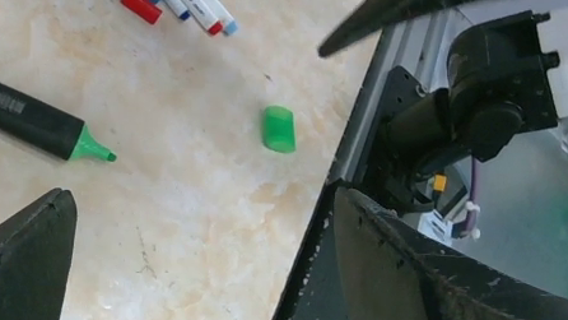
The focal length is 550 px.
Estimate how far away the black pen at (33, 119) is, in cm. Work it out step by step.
Physical span ≈ 2.4 cm
Endpoints: (24, 141), (42, 102)
Span in the image = sqrt((42 - 24)^2 + (141 - 102)^2) = 43 px
Depth = focal length * physical span / span in the image = 550 * 2.4 / 43 = 30.7 cm
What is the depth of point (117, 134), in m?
0.353
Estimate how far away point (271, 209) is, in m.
0.399
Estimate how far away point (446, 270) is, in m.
0.089
